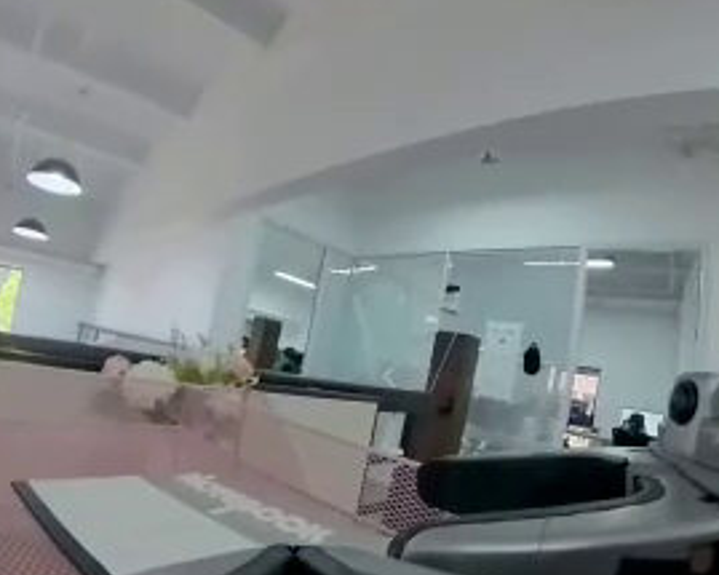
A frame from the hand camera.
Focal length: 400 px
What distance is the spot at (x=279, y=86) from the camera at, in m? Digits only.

2.93

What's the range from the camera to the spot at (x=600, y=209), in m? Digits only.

3.12

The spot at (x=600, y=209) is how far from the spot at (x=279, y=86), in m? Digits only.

2.66

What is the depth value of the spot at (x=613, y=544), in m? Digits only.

0.08

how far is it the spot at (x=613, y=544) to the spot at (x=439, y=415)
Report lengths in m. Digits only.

1.54

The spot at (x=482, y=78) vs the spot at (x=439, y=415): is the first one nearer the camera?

no

